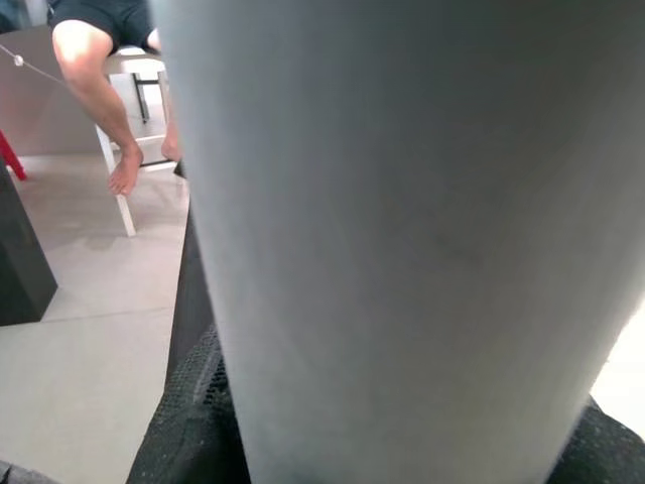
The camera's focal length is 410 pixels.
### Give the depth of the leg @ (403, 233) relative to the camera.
4.4 cm

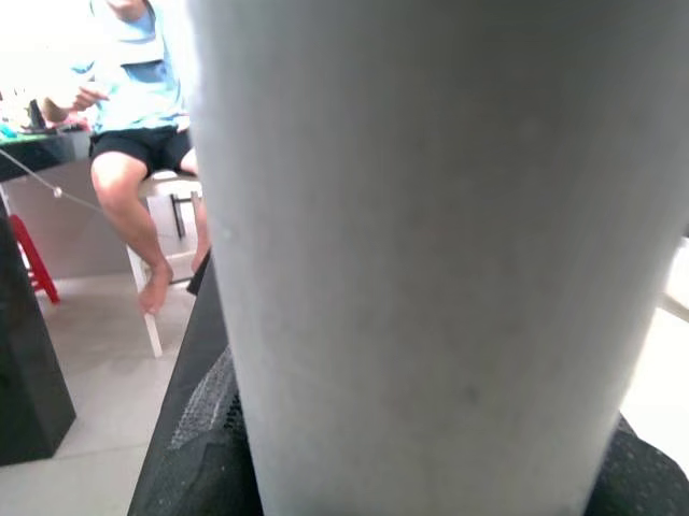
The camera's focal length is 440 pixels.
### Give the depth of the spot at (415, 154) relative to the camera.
4.8 cm

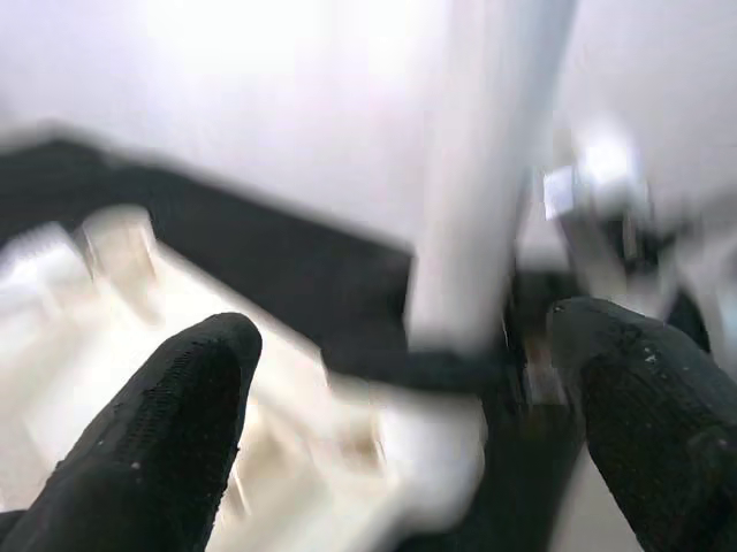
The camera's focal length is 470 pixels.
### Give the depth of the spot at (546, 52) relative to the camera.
15.7 cm

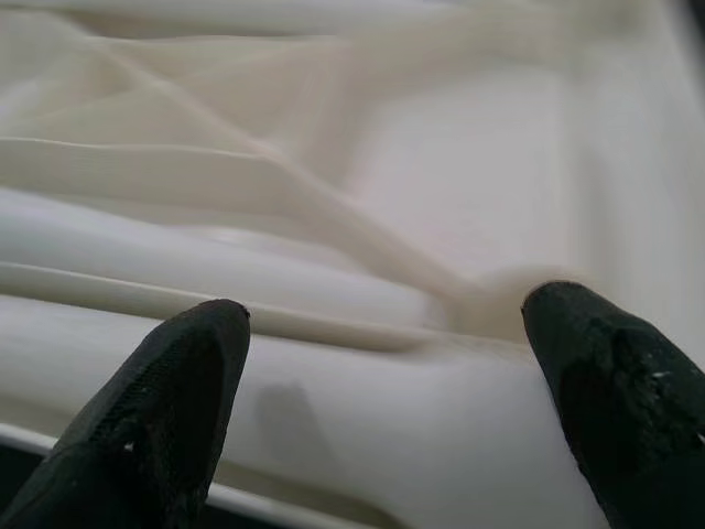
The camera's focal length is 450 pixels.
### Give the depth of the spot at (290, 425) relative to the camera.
11.5 cm

